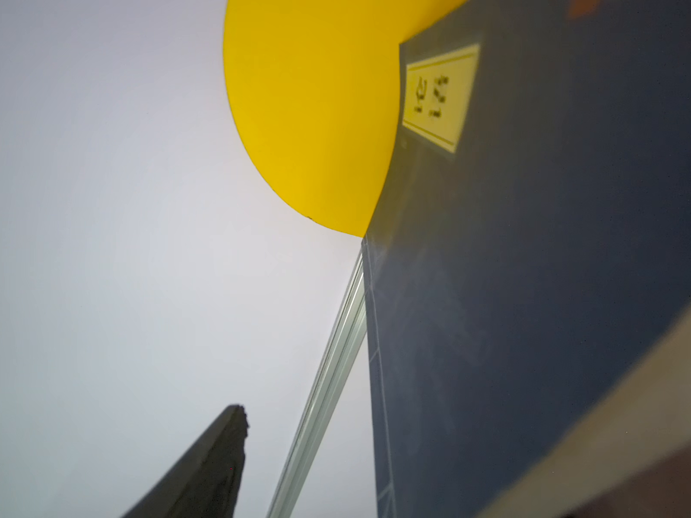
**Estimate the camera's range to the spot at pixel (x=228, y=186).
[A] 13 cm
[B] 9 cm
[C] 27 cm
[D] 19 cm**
[C]

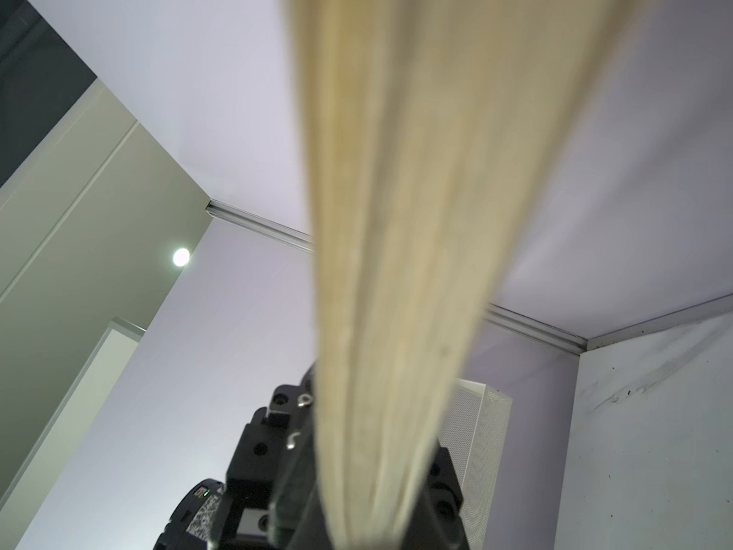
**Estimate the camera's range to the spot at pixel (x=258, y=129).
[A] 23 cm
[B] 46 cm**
[B]

